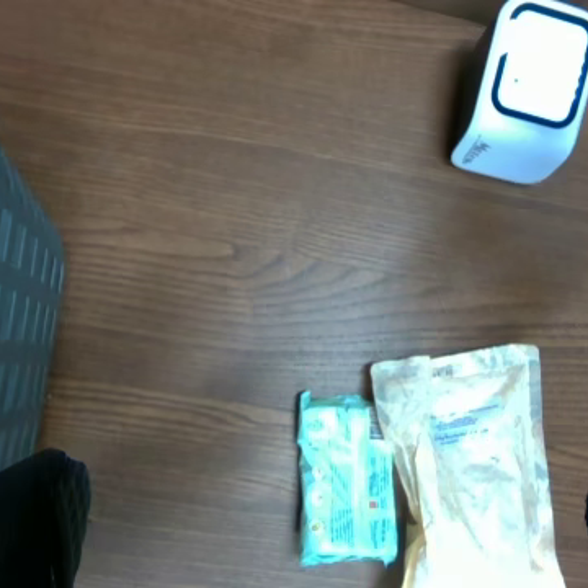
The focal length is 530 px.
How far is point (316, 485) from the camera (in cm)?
39.1
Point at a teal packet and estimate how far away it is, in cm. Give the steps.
Location: (343, 449)
Opposite edges: (300, 479), (390, 476)
Span in the image = √((390 - 300)² + (479 - 476)²) = 90 px
Actual span ≈ 6.7 cm
Depth = focal length · actual span / span in the image = 530 · 6.7 / 90 = 39.5 cm
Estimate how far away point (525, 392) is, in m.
0.427
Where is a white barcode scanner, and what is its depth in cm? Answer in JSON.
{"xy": [536, 54], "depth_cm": 41.4}
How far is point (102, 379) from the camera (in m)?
0.399
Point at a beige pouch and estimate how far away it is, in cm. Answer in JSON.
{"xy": [456, 400], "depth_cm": 42.2}
